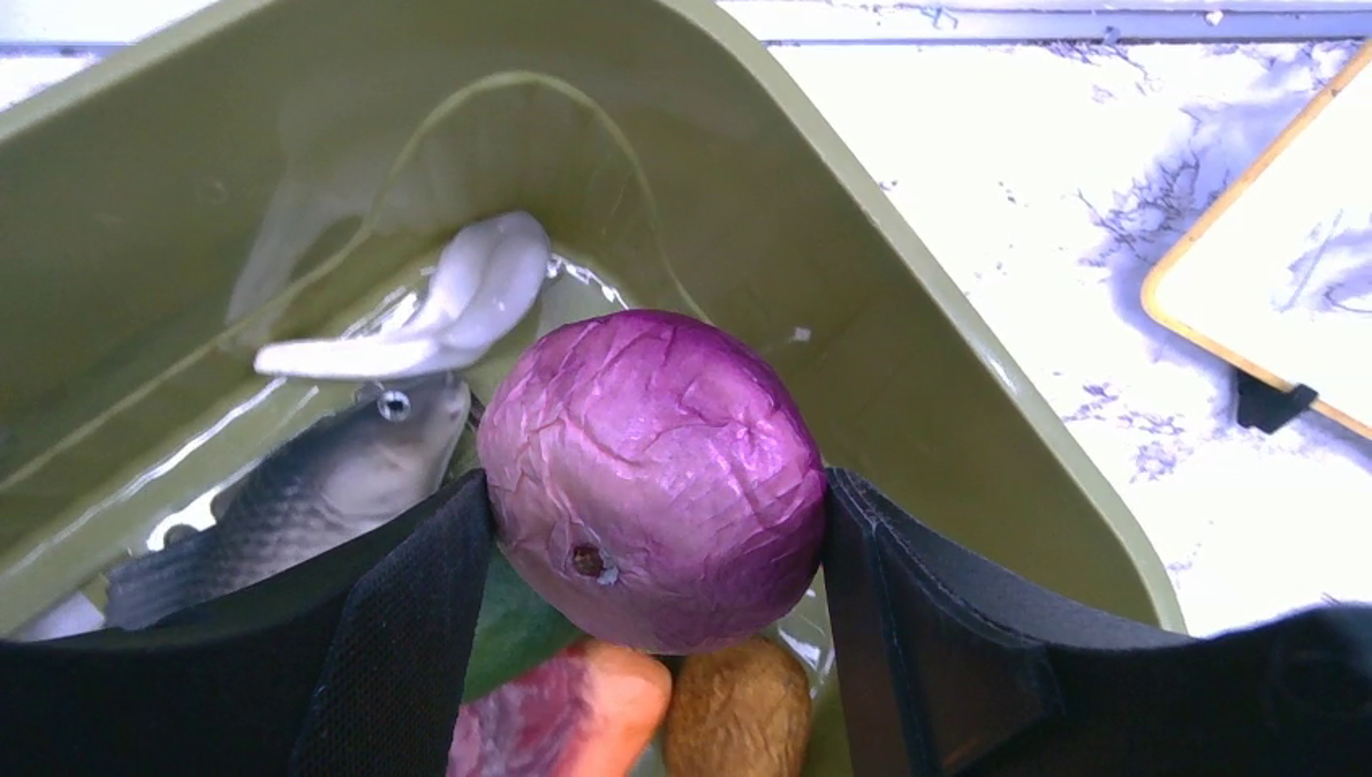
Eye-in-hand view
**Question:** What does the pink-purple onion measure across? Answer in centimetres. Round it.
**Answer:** 6 centimeters

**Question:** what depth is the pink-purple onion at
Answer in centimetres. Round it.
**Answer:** 12 centimeters

